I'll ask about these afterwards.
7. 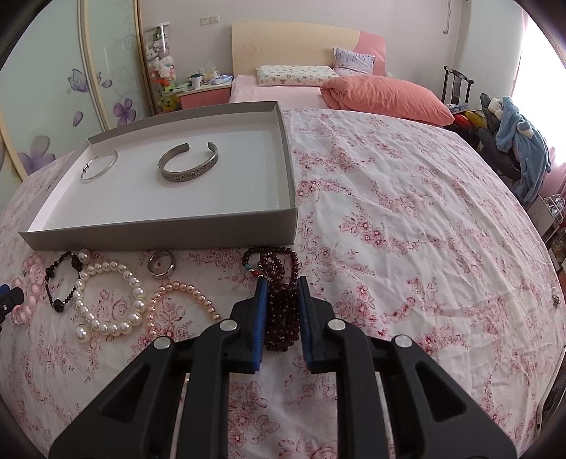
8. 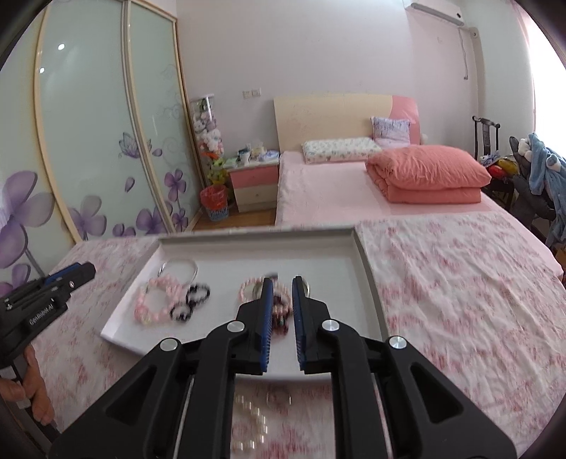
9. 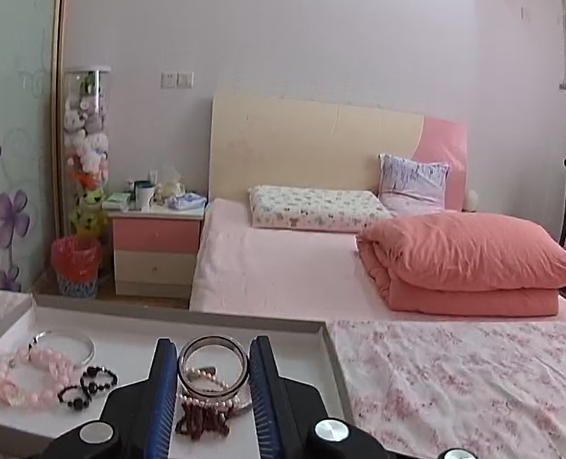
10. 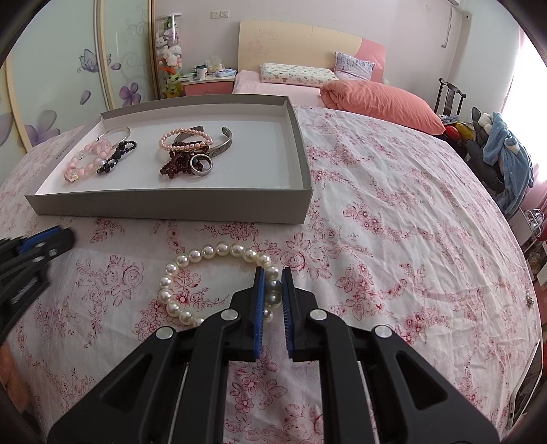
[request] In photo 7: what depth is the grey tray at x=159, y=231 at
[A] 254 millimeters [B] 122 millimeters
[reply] [B]
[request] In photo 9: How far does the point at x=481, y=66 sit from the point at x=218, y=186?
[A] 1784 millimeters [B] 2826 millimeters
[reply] [A]
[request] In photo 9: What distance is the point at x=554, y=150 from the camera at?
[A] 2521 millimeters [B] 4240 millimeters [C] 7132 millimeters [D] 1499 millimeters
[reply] [A]
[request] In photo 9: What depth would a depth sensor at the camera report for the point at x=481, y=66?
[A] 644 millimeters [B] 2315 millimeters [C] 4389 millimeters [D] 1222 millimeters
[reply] [B]
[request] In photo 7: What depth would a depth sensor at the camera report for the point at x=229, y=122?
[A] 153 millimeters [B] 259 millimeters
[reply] [B]
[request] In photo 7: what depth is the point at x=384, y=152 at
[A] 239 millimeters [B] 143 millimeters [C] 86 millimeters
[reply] [A]
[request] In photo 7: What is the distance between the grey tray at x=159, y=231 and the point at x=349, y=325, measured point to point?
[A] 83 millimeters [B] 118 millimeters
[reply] [B]
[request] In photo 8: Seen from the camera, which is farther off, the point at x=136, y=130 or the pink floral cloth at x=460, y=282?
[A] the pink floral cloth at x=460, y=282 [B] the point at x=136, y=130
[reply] [B]
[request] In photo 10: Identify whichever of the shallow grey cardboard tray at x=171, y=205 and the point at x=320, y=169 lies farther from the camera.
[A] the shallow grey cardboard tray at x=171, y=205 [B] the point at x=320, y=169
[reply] [B]
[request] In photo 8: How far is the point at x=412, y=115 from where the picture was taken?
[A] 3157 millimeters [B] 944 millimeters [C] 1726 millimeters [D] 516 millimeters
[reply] [C]
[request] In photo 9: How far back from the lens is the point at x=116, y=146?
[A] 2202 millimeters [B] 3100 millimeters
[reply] [A]
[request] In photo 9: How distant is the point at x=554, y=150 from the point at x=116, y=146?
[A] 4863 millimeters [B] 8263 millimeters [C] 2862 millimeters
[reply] [C]
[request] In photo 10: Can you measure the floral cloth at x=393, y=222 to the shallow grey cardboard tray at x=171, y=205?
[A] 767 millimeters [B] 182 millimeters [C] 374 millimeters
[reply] [B]
